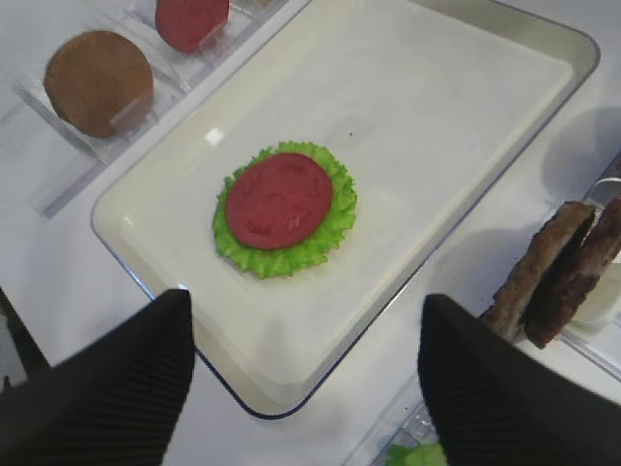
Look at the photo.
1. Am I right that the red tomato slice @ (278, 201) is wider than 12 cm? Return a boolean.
False
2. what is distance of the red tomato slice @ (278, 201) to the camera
35.2 cm
